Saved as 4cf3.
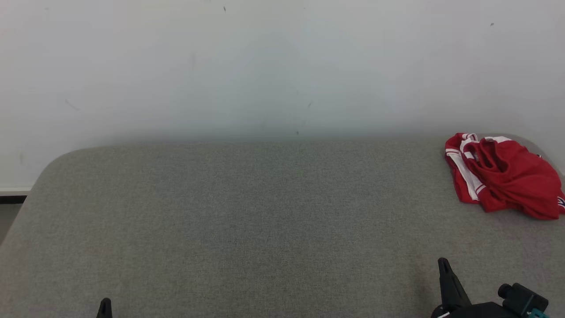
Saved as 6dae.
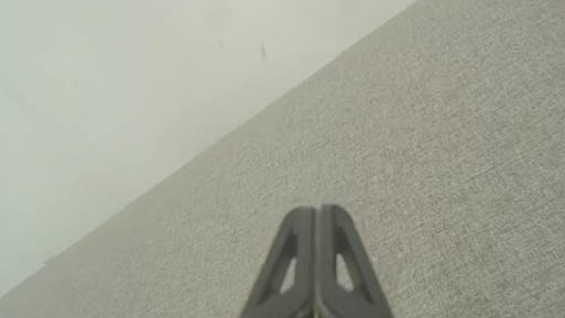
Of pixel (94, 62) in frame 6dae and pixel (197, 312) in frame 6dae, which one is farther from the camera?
pixel (94, 62) in frame 6dae
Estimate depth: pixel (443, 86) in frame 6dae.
Approximately 29.8 centimetres.
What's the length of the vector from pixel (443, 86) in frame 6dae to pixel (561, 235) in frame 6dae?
Around 13.3 centimetres, point to point.
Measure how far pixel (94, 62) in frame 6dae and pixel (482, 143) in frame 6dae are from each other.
Estimated: 53.3 centimetres.
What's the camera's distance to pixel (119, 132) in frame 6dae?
Roughly 71.0 centimetres.
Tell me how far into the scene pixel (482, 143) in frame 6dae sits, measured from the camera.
Maybe 24.3 centimetres.
